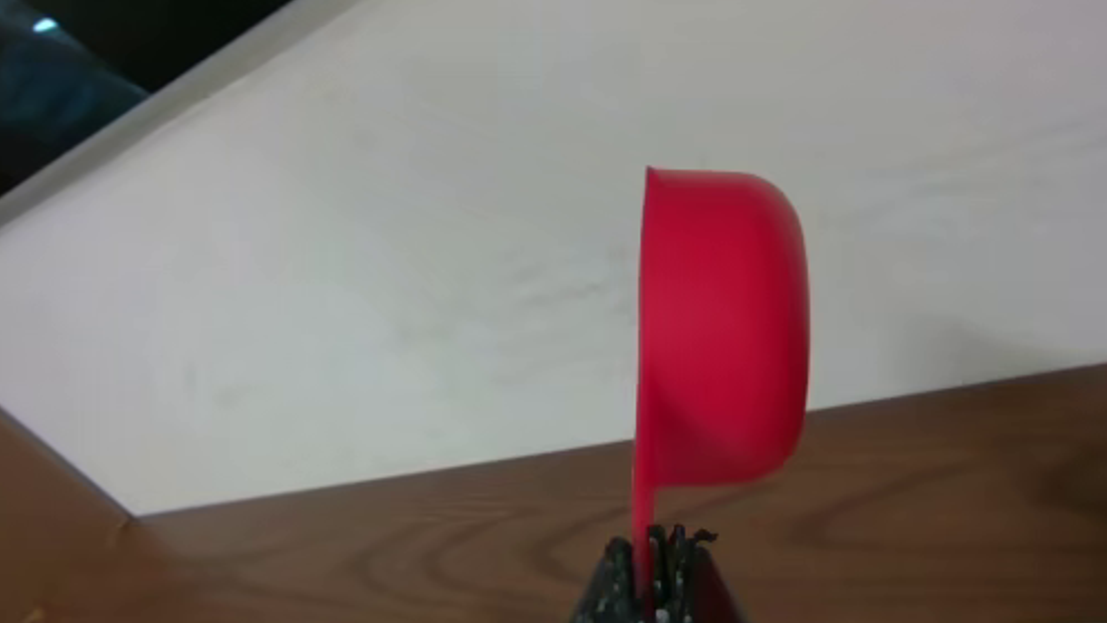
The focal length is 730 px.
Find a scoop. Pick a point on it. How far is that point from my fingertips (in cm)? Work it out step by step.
Where the fingertips would meet: pixel (632, 620), depth ≈ 9.5 cm
Scoop: pixel (722, 382), depth ≈ 10.0 cm
Ahead = object depth − fingertip depth = 10.0 − 9.5 = 0.5 cm
Right of the fingertips ≈ 1.2 cm
Down from the fingertips ≈ -3.1 cm
Distance = √(ahead² + right² + down²) = √(0.5² + 1.2² + (-3.1)²) = 3.4 cm
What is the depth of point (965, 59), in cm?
35.8
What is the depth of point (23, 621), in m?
0.834
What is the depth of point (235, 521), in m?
0.798
